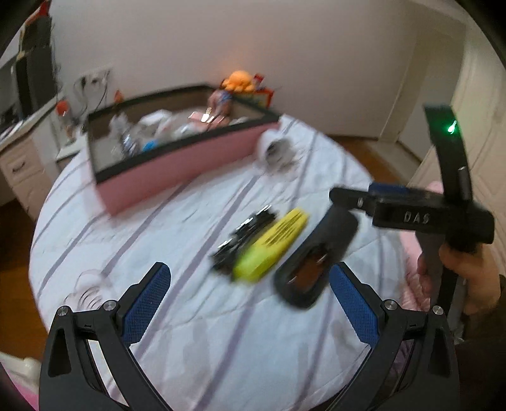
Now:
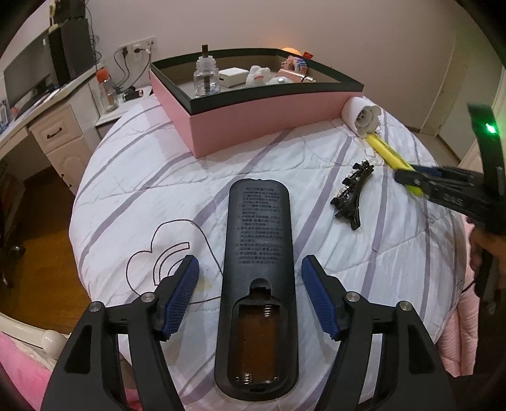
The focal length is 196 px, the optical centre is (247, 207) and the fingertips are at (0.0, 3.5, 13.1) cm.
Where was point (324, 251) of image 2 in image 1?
[196, 300]
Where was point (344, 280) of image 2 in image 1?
[213, 326]
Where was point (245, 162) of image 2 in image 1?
[142, 220]
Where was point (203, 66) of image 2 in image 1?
[116, 126]
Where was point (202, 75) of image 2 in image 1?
[116, 135]
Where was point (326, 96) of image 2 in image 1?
[233, 137]
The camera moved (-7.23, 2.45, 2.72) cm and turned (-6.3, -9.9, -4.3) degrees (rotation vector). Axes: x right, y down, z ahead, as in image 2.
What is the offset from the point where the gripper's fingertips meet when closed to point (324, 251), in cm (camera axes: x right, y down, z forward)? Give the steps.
Same point in image 1: (196, 300)
Lens distortion: too large to triangulate
Depth by eye ≈ 12.4 cm
Right of the camera ≈ 5.3 cm
Down from the camera ≈ 3.0 cm
Offset = (right, down, depth) - fingertips = (5.3, 3.0, 12.4) - (0.0, 3.5, 13.1) = (5.3, -0.5, -0.7) cm
Between the fingers? no
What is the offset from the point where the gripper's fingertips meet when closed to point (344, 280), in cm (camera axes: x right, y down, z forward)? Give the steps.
Same point in image 1: (213, 326)
Lens distortion: too large to triangulate
Depth by eye ≈ 11.1 cm
Right of the camera ≈ 6.4 cm
Down from the camera ≈ 4.8 cm
Offset = (right, down, depth) - fingertips = (6.4, 4.8, 11.1) - (0.0, 3.5, 13.1) = (6.4, 1.3, -2.0) cm
Between the fingers? no
